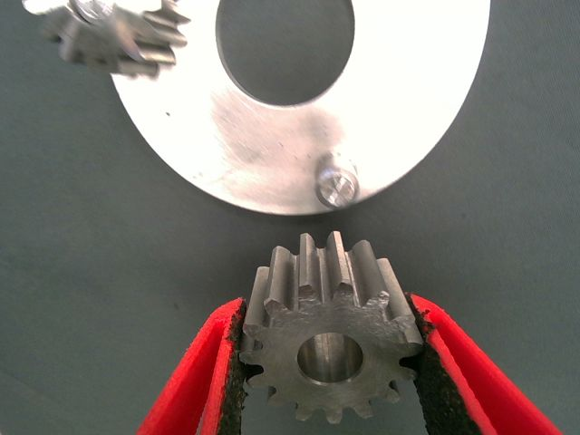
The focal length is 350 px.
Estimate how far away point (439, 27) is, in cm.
11.6
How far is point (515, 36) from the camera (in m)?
0.12
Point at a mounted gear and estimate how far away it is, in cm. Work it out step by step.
Pixel: (331, 330)
Opposite edges: (249, 308), (418, 351)
Size in the image = √((418 − 249)² + (351 − 308)²) = 174 px
Physical size ≈ 3.9 cm
Depth = focal length × physical size ÷ size in the image = 350 × 3.9 ÷ 174 = 7.8 cm
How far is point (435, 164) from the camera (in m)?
0.14
